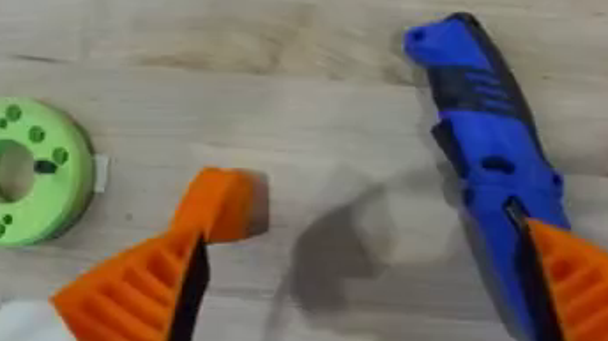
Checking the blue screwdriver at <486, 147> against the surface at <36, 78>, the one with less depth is the blue screwdriver at <486, 147>.
